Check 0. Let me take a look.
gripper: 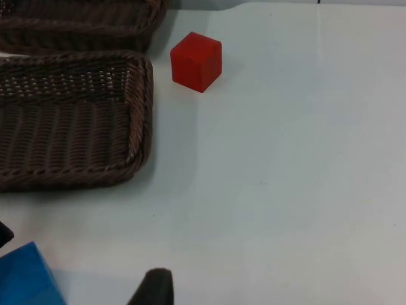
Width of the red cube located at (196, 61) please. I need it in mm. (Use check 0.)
74 millimeters.
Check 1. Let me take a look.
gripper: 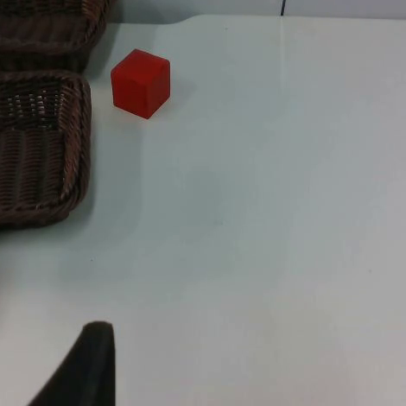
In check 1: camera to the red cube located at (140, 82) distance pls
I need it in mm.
559 millimeters.
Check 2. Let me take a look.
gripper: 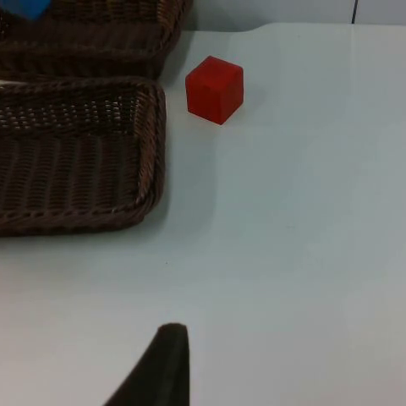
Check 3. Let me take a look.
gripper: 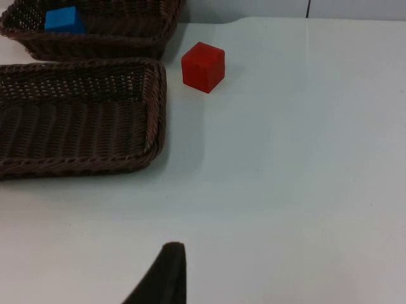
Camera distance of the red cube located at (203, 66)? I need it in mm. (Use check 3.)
558 millimeters.
